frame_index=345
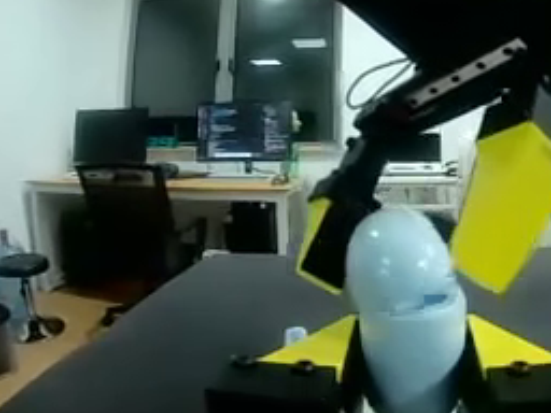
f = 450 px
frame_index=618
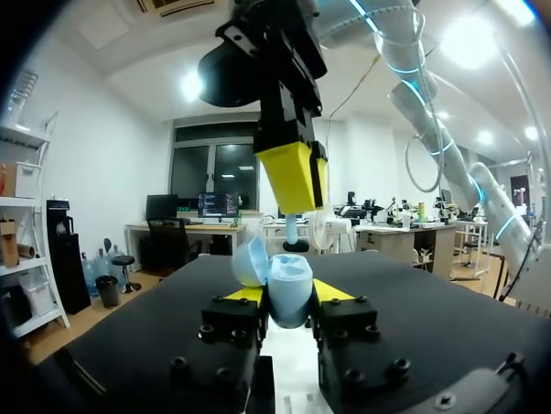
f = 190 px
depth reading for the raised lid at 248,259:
11 cm
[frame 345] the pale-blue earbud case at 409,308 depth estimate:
10 cm
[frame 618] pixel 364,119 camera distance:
258 cm
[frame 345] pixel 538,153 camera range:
10 cm
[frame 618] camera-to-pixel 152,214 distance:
218 cm
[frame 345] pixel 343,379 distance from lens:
10 cm
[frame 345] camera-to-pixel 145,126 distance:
250 cm
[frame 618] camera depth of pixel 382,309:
25 cm
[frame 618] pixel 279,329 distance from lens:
22 cm
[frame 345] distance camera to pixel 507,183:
10 cm
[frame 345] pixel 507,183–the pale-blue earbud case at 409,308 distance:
4 cm
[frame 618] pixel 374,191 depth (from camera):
255 cm
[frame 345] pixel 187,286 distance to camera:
59 cm
